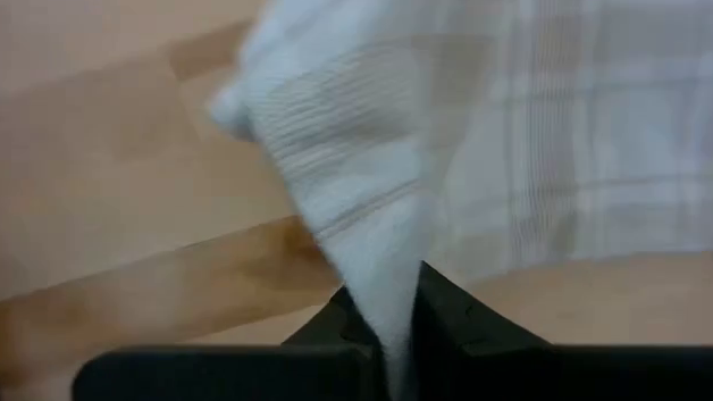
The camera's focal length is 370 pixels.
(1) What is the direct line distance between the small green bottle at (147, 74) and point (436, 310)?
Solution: No small green bottle in view, so I can't say.
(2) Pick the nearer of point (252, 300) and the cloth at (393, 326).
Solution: The cloth at (393, 326) is nearer.
